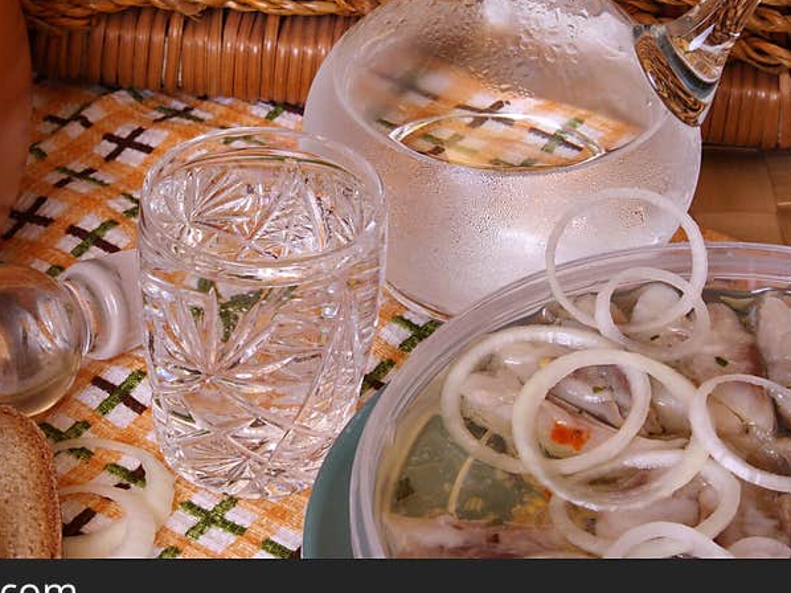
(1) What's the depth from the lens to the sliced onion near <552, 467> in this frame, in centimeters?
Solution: 46.6 centimeters
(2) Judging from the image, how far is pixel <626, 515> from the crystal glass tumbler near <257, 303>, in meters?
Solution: 0.082 meters
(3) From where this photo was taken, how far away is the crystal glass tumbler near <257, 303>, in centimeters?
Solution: 48.2 centimeters
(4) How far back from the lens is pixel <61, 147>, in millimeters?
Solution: 615 millimeters
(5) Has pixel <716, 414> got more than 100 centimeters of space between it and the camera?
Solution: No
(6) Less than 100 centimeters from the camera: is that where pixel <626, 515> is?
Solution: Yes
